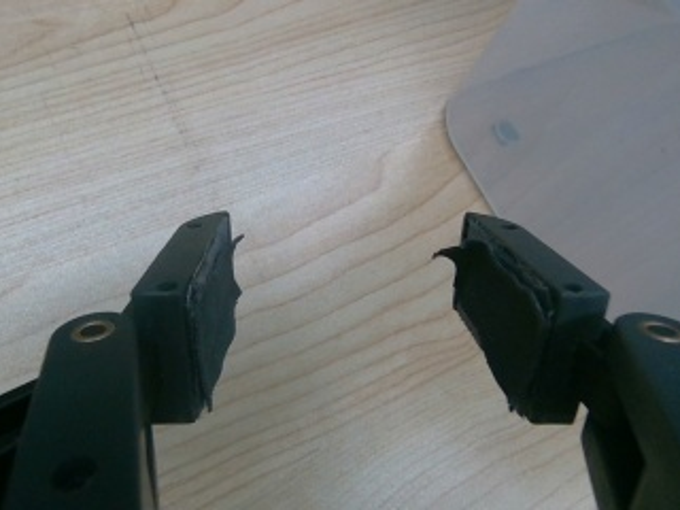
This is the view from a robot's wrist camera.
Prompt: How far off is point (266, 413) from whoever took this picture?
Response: approximately 14 centimeters

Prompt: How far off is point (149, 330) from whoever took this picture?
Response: approximately 8 centimeters

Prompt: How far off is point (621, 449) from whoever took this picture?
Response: approximately 7 centimeters

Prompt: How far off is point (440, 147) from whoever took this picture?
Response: approximately 19 centimeters

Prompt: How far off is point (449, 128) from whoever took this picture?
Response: approximately 19 centimeters

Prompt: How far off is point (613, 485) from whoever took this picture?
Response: approximately 7 centimeters

